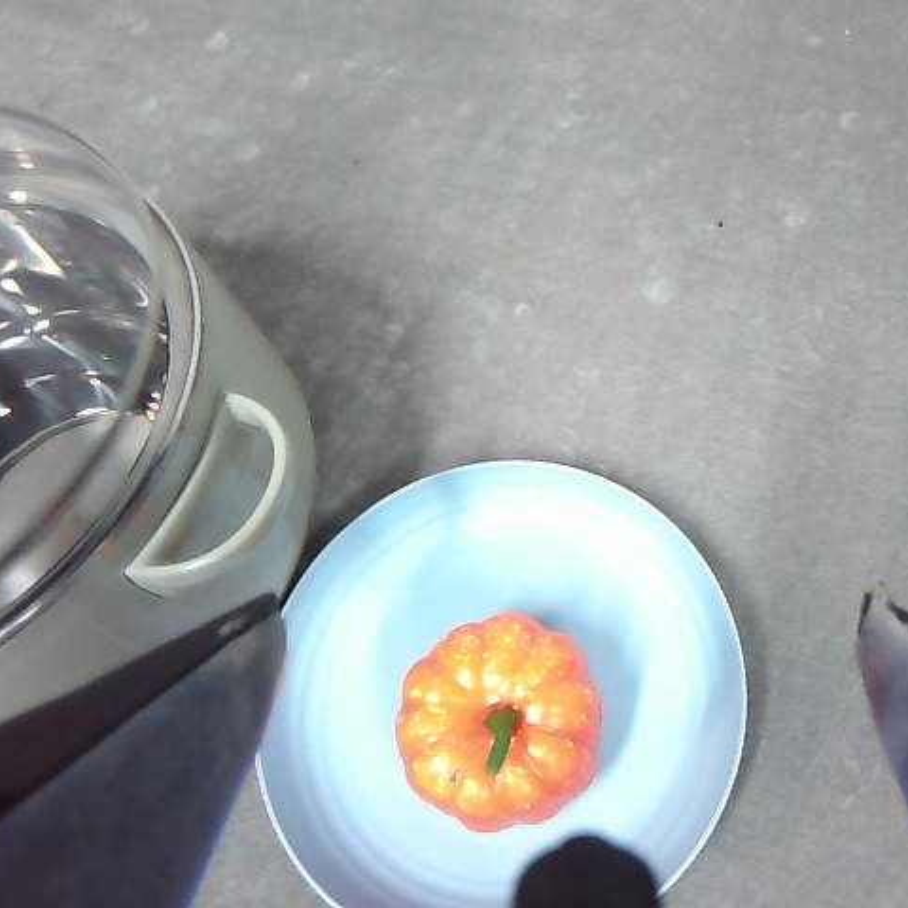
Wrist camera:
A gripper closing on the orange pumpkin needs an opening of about 7.4 centimeters.
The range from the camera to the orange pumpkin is 30.9 centimeters.
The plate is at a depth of 39.6 centimeters.
